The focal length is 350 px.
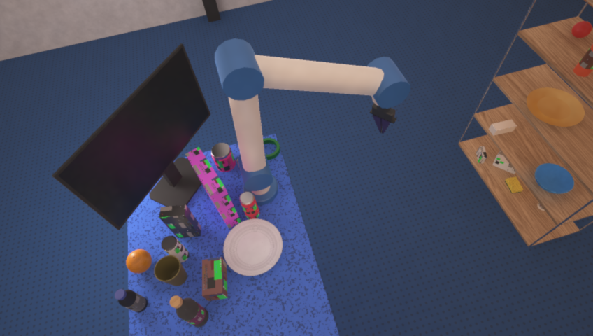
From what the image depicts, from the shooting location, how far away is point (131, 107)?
3.500ft

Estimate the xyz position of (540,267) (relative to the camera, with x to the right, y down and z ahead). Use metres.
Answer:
(1.335, 0.544, 1.925)

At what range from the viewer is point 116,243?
2163mm

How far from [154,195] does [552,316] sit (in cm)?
201.3

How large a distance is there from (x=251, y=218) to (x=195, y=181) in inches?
11.75

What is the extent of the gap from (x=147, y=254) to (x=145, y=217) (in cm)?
19.0

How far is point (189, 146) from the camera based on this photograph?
2.536 meters

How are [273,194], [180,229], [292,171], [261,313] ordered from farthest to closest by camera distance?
1. [292,171]
2. [273,194]
3. [180,229]
4. [261,313]

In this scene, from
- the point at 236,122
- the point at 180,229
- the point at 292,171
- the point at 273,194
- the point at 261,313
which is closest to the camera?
the point at 236,122

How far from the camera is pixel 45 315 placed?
76.93 inches

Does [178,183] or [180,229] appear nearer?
[180,229]

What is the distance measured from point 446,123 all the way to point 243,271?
75.47 inches

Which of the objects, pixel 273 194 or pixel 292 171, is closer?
pixel 273 194

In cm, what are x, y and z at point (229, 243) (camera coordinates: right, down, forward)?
(-24.2, 27.2, 127.7)

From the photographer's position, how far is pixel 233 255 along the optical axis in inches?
49.46

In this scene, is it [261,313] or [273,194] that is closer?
[261,313]

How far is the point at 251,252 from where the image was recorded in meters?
1.265

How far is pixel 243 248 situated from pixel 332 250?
2.937ft

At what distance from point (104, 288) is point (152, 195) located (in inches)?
38.65

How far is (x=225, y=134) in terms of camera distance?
8.447ft

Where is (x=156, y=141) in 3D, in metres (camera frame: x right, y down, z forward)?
(-0.485, -0.091, 1.225)

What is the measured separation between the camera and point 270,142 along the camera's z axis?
1.525m

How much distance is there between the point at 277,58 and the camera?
0.913 m
